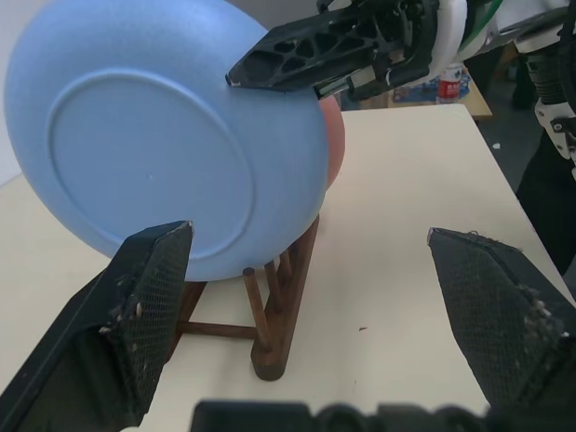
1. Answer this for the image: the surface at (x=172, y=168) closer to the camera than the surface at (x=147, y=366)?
no
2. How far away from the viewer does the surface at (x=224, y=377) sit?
10.7 inches
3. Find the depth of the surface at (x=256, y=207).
7.3 inches
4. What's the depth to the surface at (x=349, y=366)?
10.4 inches
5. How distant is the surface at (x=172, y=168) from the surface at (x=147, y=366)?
4.8 inches
